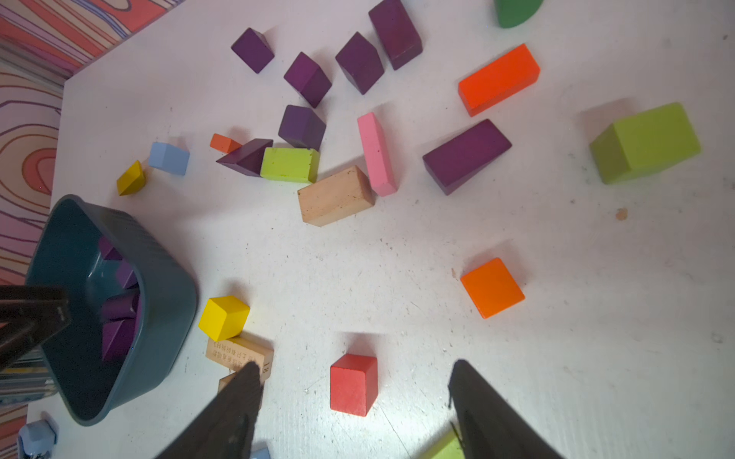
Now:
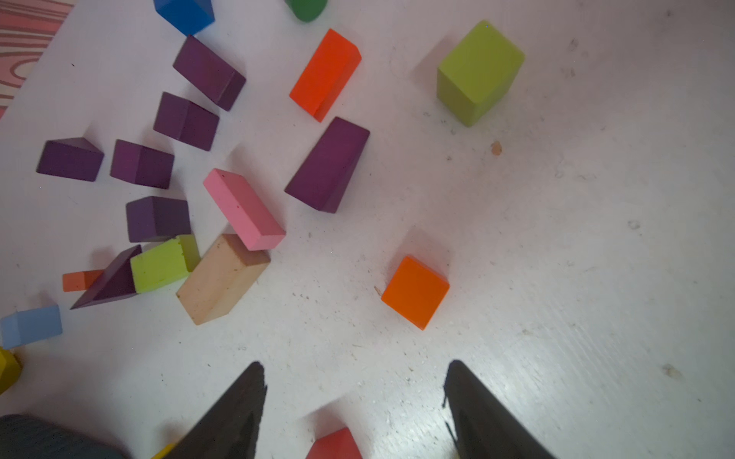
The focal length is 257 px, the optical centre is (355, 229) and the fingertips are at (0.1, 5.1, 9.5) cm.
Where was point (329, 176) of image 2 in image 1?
[462, 165]
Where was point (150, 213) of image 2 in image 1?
[304, 121]
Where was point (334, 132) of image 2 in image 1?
[480, 131]
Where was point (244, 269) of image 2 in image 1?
[360, 200]
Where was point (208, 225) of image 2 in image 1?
[335, 152]
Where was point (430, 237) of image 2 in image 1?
[520, 255]
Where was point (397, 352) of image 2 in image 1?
[446, 326]
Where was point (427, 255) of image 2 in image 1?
[512, 267]
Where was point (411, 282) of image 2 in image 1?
[490, 279]
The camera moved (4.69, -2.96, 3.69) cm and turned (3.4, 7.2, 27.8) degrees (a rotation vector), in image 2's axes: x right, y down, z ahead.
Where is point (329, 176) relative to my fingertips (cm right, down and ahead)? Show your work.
Match in image 1: (462, 165)
Lens distortion: small
With the camera's turn undone = (462, 165) rotated by (-3.4, -7.2, -27.8) degrees = (390, 150)
Parallax in x = 390 - 329 = 61 px
Pixels from centre = 390 - 355 = 35 px
Depth = (focal length * move right - pixels from centre * move ahead) / parallax = (257 * 4.69 - 35 * 3.69) / 61 = (1205.33 - 129.15) / 61 = 1076.18 / 61 = 17.6 cm
Right of the camera ~ -1.7 cm
Down from the camera ~ -3.4 cm
Offset = (right, down, depth) - fingertips = (-1.7, -3.4, 17.6) - (0.1, 5.1, 9.5) = (-1.8, -8.5, 8.1) cm
Would closing now pinch that exact spot? no
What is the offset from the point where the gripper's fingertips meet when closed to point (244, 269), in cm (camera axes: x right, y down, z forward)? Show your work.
Match in image 1: (360, 200)
Lens distortion: small
With the camera's turn undone = (360, 200) rotated by (-3.4, -7.2, -27.8) degrees = (318, 223)
Parallax in x = 318 - 244 = 74 px
Pixels from centre = 318 - 355 = -37 px
Depth = (focal length * move right - pixels from centre * move ahead) / parallax = (257 * 4.69 - (-37) * 3.69) / 74 = (1205.33 - (-136.53)) / 74 = 1341.86 / 74 = 18.1 cm
Right of the camera = (x - centre x) * depth / focal length = (244 - 355) * 18.1 / 257 = -7.8 cm
Down from the camera = (y - centre y) * depth / focal length = (269 - 229) * 18.1 / 257 = 2.8 cm
Offset = (right, down, depth) - fingertips = (-7.8, 2.8, 18.1) - (0.1, 5.1, 9.5) = (-7.9, -2.3, 8.6) cm
Would closing now pinch that exact spot? no
